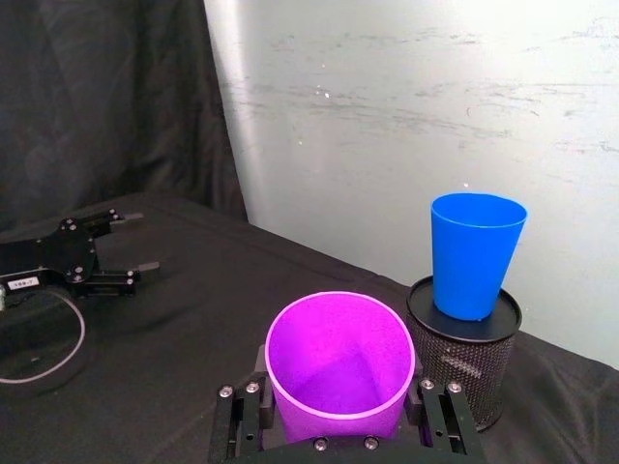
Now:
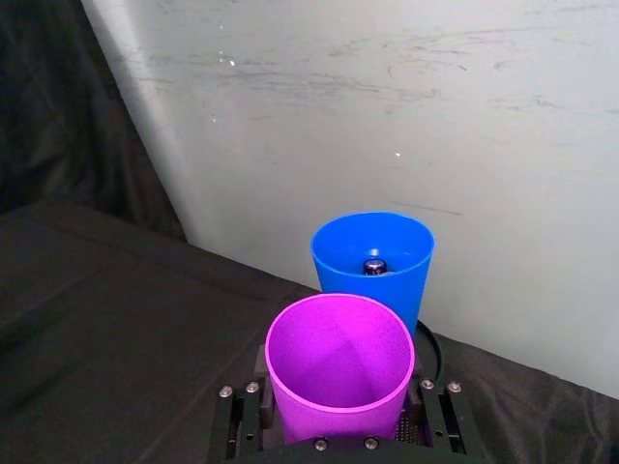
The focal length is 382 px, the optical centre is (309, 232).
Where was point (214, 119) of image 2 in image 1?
[300, 141]
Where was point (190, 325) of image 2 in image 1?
[284, 291]
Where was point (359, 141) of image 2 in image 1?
[431, 171]
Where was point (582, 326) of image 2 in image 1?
out of view
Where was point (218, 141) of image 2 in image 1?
[299, 161]
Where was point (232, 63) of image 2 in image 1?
[327, 95]
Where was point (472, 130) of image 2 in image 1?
[538, 168]
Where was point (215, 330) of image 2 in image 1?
hidden
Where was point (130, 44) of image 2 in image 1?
[238, 74]
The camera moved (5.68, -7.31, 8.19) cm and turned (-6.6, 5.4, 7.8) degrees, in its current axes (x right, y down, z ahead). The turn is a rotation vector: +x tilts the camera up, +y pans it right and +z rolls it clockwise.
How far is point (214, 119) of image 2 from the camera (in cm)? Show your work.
Match in image 1: (300, 141)
Lens distortion: small
Corrected for the turn = (300, 141) rotated by (6.6, -5.4, -7.8) degrees = (247, 97)
Disparity in x = 247 - 214 = 33 px
Pixels from centre = 247 - 309 = -62 px
Depth = (focal length * move right - pixels from centre * move ahead) / disparity = (382 * 5.68 - (-62) * 8.19) / 33 = (2169.76 - (-507.78)) / 33 = 2677.54 / 33 = 81.1 cm
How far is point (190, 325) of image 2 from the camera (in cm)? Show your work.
Match in image 1: (284, 291)
Lens distortion: small
Corrected for the turn = (284, 291) rotated by (6.6, -5.4, -7.8) degrees = (253, 252)
Disparity in y = 252 - 325 = -73 px
Pixels from centre = 252 - 232 = 20 px
Depth = (focal length * move down - pixels from centre * move ahead) / disparity = (382 * (-7.31) - 20 * 8.19) / (-73) = (-2792.42 - 163.8) / (-73) = -2956.22 / (-73) = 40.5 cm
